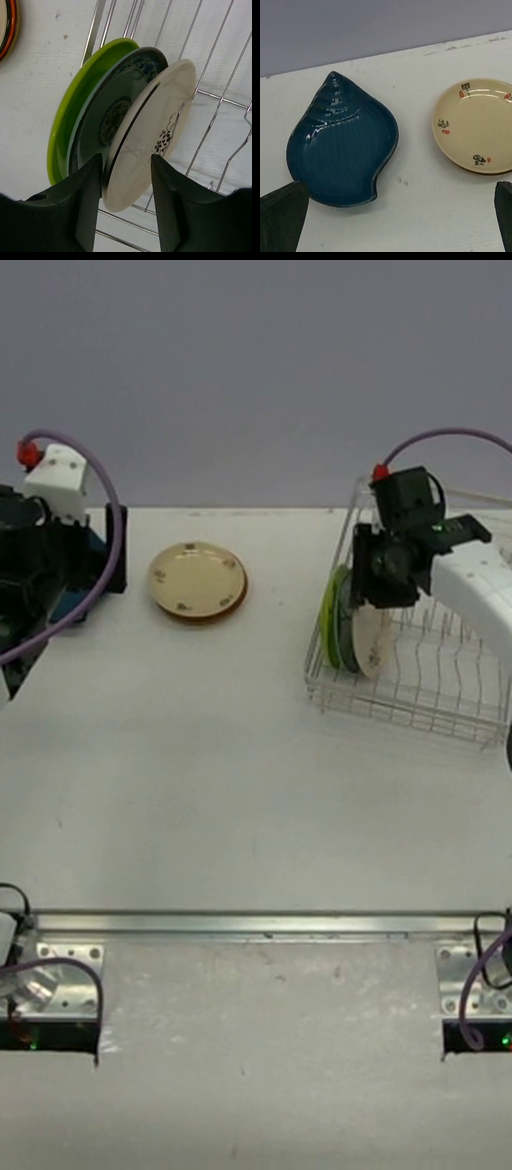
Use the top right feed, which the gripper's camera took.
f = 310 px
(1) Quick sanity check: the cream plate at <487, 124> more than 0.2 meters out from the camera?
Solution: yes
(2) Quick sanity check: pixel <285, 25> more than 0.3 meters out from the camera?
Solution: yes
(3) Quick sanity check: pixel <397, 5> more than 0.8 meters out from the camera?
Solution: no
